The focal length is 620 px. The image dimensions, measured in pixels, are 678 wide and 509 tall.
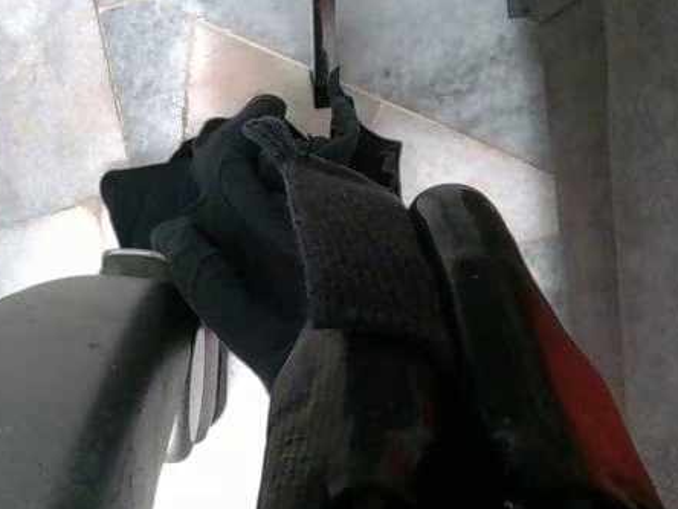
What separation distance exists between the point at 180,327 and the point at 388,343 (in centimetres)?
20.9

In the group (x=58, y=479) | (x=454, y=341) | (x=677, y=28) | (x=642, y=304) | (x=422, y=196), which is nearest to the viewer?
(x=454, y=341)

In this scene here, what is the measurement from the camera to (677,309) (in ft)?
1.193

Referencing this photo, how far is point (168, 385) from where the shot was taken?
22.4 cm

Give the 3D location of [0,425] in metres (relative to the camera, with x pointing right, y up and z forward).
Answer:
(-0.071, -0.036, 0.128)

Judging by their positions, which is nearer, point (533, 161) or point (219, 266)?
point (219, 266)

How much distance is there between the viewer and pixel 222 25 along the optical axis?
1.971ft

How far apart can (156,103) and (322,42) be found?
0.185 meters

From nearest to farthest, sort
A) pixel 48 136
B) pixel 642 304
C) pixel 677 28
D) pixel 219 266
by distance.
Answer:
pixel 219 266 < pixel 677 28 < pixel 642 304 < pixel 48 136

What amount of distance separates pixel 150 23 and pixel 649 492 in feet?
2.042

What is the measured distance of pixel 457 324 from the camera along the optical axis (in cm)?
6.4

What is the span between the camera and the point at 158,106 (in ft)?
1.975

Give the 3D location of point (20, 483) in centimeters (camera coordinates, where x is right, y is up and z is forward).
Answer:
(-6.9, -4.9, 13.2)

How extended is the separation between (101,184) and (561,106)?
0.430m

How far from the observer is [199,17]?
0.598 metres

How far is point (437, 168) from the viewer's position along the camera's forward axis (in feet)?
2.110

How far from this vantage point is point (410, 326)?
0.062 m

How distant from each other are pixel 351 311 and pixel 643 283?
0.380 metres

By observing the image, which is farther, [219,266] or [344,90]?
[344,90]

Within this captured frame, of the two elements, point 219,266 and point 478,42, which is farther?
point 478,42

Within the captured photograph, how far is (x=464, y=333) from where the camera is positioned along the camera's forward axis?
0.204 ft

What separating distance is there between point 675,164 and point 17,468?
0.343 metres

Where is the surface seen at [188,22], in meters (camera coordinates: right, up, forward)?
(-0.147, 0.226, 0.597)
